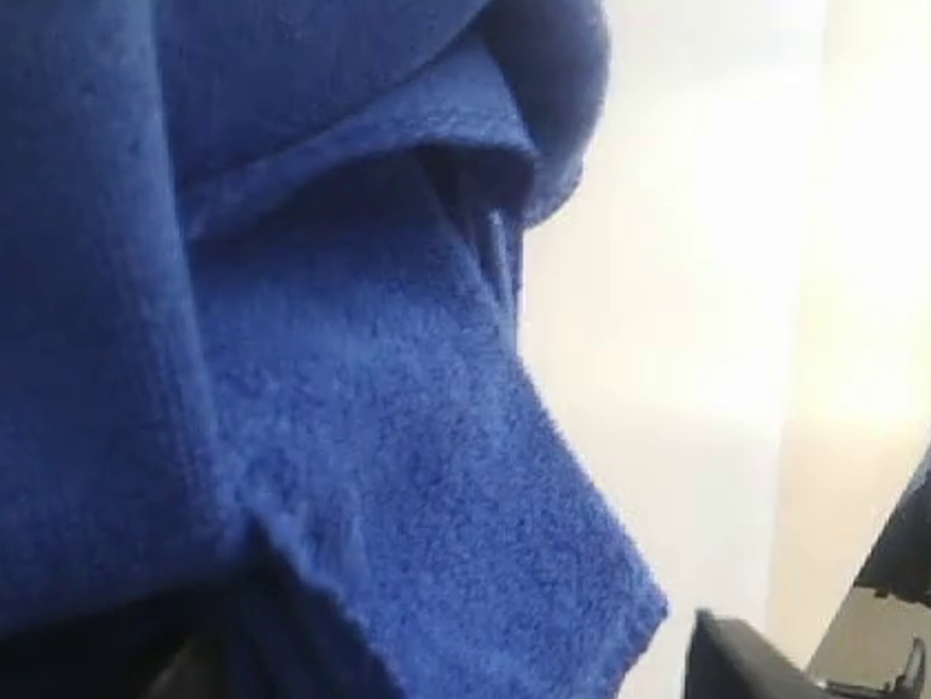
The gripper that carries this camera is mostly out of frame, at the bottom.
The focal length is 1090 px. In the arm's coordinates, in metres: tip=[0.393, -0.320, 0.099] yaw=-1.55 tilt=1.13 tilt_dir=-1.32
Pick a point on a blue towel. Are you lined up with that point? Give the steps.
Blue towel: pixel (131, 223)
Where the gripper would land, going straight down: (398, 685)
Gap right in the image ~ -0.029 m
Gap up in the image ~ 0.052 m
Image right, in the arm's axes = (cos(yaw), sin(yaw)) = (cos(-1.55), sin(-1.55)) = (0.021, -1.000)
Image up, in the arm's axes = (-sin(yaw), cos(yaw)) = (1.000, 0.021)
Move = gap right * image right + gap up * image up = -0.029 * (0.021, -1.000) + 0.052 * (1.000, 0.021) = (0.051, 0.030) m
New position = tip + move = (0.393, -0.320) + (0.051, 0.030) = (0.444, -0.290) m
Length of the move = sqrt(0.051**2 + 0.030**2) = 0.059 m
Lined up (within 0.02 m)? 0.059 >= 0.02, so no
